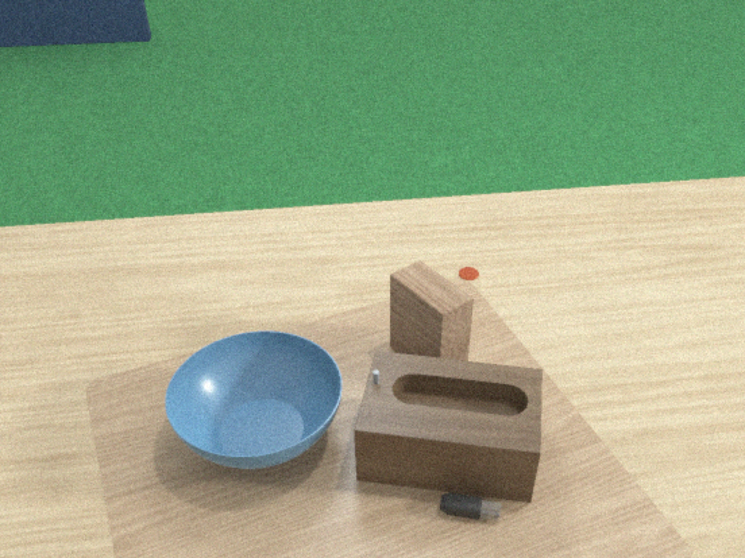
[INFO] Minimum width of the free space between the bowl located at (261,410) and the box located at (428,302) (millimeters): 82 mm
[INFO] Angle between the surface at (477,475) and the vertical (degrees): 0°
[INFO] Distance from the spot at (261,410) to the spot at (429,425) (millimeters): 168 mm
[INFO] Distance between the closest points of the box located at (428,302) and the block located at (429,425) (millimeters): 23 mm
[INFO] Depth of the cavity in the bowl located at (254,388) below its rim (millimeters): 50 mm
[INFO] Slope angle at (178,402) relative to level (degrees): 65°
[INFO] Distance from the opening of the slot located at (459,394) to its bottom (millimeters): 20 mm
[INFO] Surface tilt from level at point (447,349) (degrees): 90°
